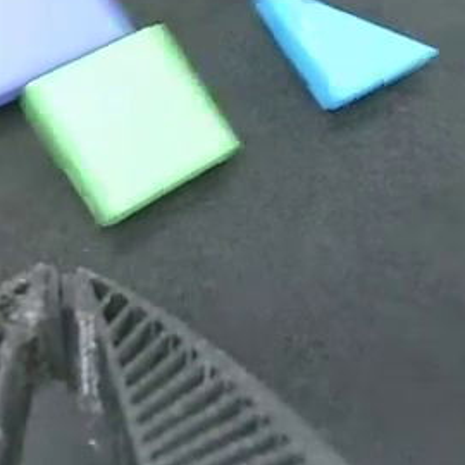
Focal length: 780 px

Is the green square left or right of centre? left
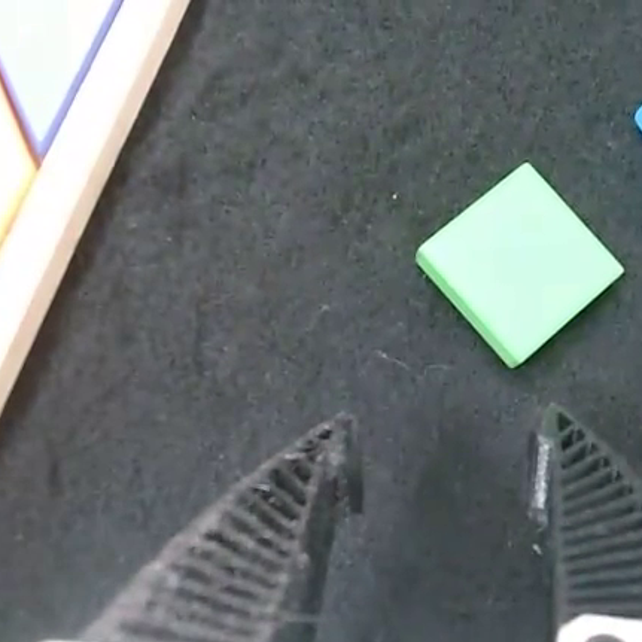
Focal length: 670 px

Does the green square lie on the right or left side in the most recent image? right
